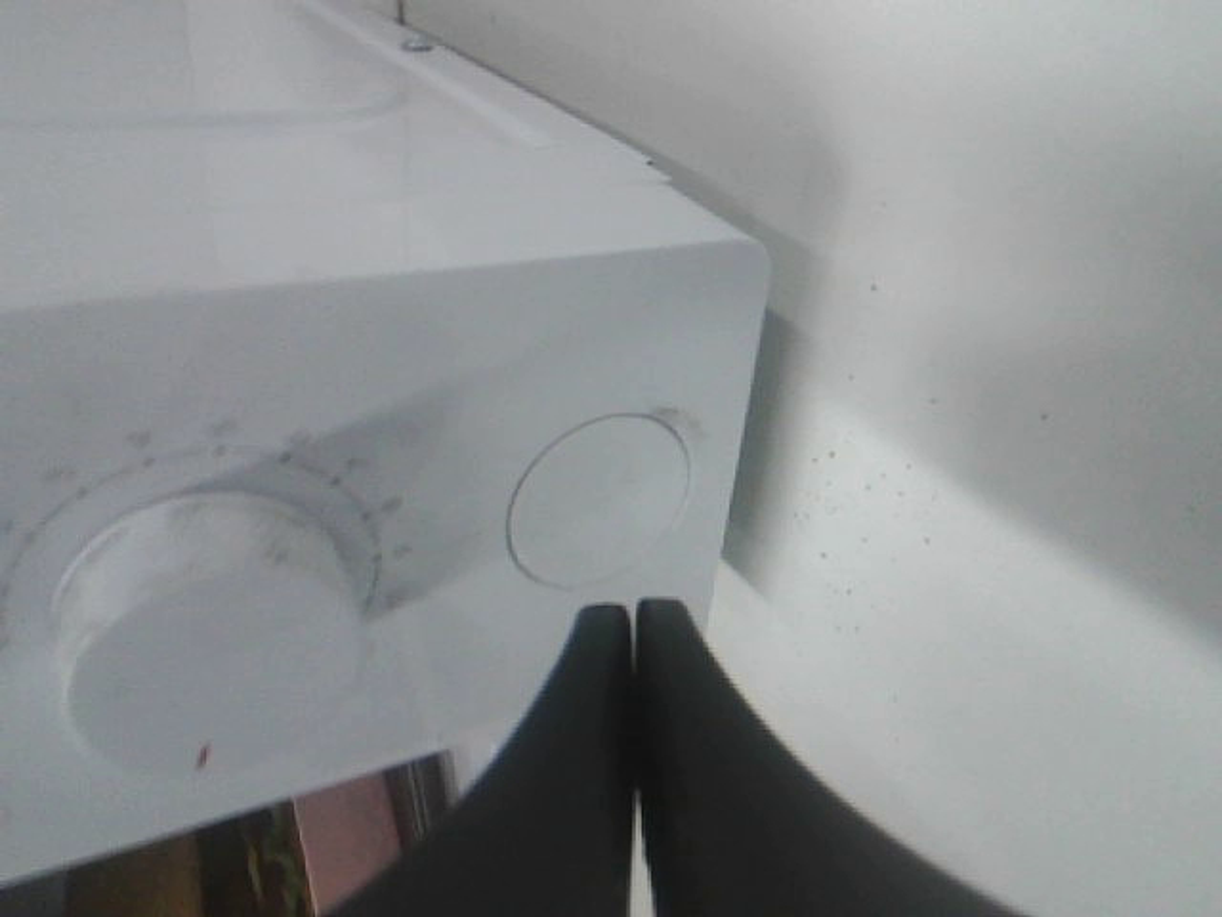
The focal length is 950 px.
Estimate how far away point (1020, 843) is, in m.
0.152
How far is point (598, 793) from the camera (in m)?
0.078
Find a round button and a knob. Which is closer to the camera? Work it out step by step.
Round button: pixel (602, 501), depth ≈ 16.1 cm
Knob: pixel (201, 619), depth ≈ 11.7 cm
Comparison: 11.7 < 16.1
Closer to the camera: knob
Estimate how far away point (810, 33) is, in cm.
16.3
